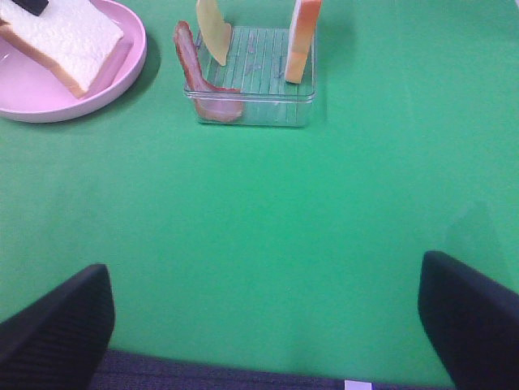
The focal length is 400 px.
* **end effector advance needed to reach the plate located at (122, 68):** 41 cm
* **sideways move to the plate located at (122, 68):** left by 15 cm
